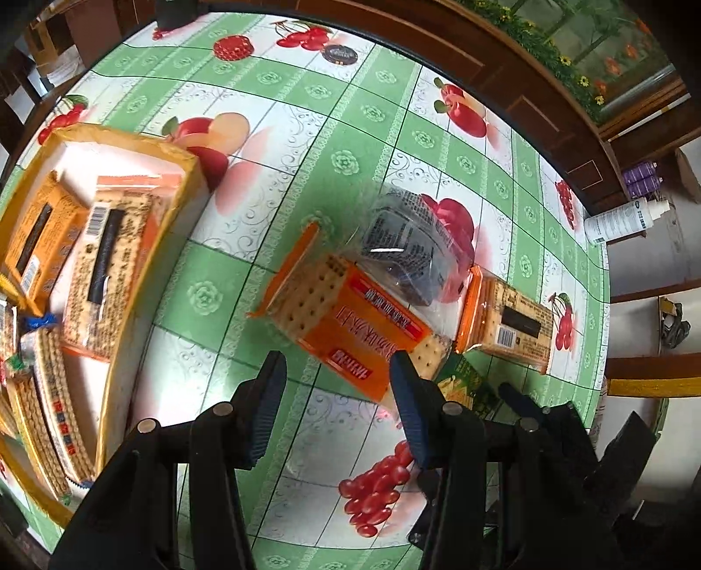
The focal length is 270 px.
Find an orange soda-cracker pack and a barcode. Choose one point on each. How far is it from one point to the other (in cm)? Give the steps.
Orange soda-cracker pack: at (320, 299), depth ~ 14.2 cm
Barcode: at (504, 337), depth ~ 17.2 cm
Offset across the image ~ 13.8 cm
Depth offset = 17.2 - 14.2 = 3.0 cm
Distance = sqrt(offset across the image**2 + depth offset**2) = sqrt(13.8**2 + 3.0**2) = 14.1 cm
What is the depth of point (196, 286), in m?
0.14
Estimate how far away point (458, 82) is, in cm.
22.8
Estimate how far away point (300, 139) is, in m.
0.17
